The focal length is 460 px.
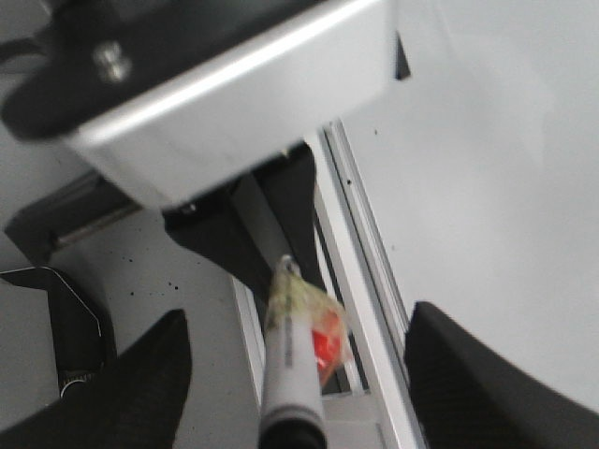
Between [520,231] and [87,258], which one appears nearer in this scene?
[520,231]

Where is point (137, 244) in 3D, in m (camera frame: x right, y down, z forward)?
(-0.408, 0.074, 1.128)

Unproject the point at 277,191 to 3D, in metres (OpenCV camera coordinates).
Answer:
(-0.010, -0.009, 0.178)

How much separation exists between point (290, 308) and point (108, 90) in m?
0.094

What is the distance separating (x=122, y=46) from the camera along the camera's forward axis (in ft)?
0.243

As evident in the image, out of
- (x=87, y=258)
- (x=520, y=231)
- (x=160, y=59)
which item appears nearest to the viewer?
(x=160, y=59)

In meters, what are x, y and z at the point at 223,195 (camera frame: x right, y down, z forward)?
(-0.029, -0.007, 0.166)

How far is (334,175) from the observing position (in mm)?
366

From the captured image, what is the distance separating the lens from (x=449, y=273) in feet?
0.836

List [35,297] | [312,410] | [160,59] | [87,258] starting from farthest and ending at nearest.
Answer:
[87,258] → [35,297] → [312,410] → [160,59]

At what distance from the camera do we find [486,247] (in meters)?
0.243

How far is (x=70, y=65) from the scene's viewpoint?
0.252 ft

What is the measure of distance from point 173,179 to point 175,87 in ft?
0.070

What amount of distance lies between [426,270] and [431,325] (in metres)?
0.175

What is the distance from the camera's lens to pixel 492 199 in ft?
0.795

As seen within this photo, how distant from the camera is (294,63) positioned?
85mm

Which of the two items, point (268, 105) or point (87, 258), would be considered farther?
point (87, 258)

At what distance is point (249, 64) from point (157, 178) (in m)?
0.030

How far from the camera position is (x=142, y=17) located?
73 mm

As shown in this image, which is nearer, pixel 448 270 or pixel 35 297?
pixel 448 270

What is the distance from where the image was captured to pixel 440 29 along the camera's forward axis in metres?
0.276

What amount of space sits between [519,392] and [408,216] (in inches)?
8.14
